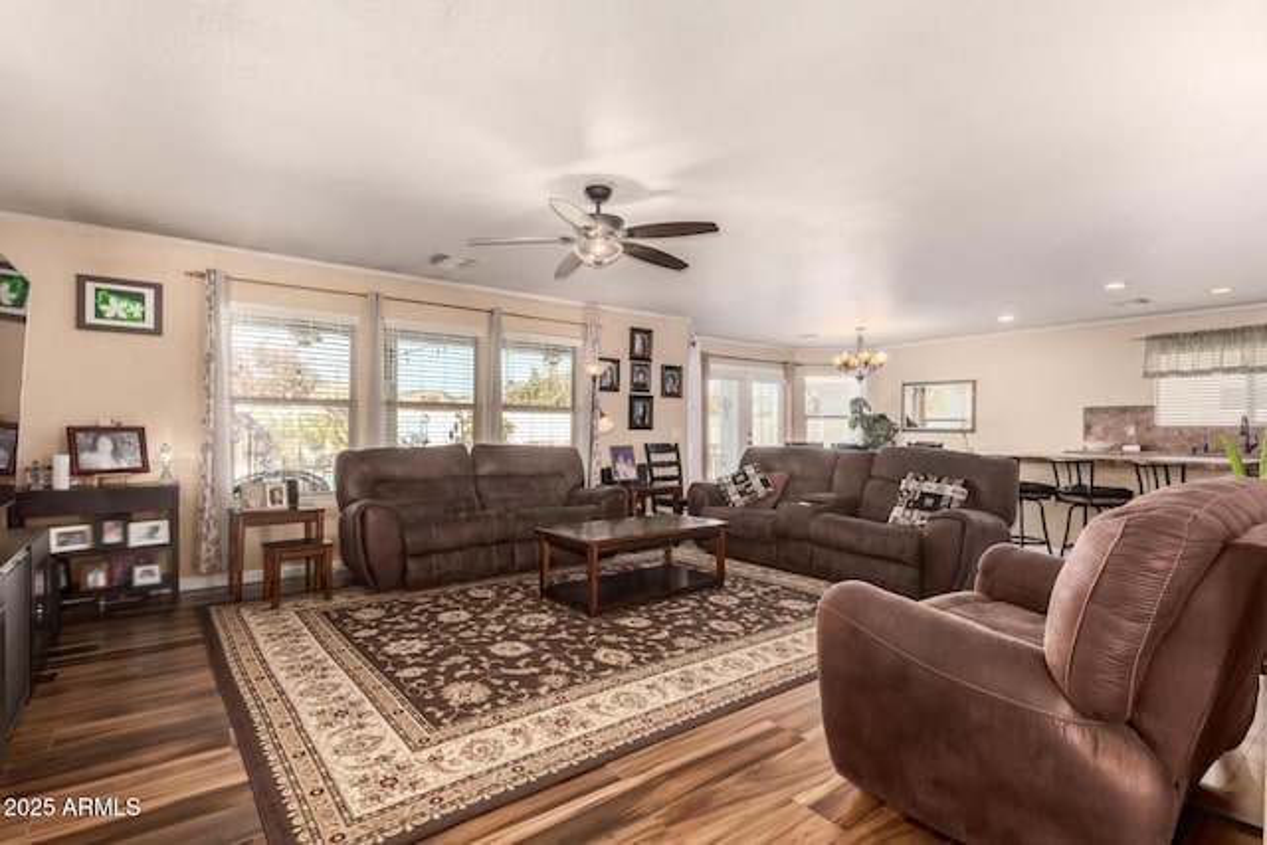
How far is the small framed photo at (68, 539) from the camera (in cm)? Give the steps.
Edge pixels: (48, 541), (93, 537)
True span ≈ 27.4 cm
Span in the image = sqrt((93 - 48)^2 + (541 - 537)^2) = 45 px
Focal length ≈ 640 px
Distance = focal length * true span / span in the image = 640 * 27.4 / 45 = 389.7 cm
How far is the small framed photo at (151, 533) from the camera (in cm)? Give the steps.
Edge pixels: (126, 534), (170, 531)
True span ≈ 29.0 cm
Span in the image = sqrt((170 - 126)^2 + (534 - 531)^2) = 44 px
Distance = focal length * true span / span in the image = 640 * 29.0 / 44 = 421.8 cm
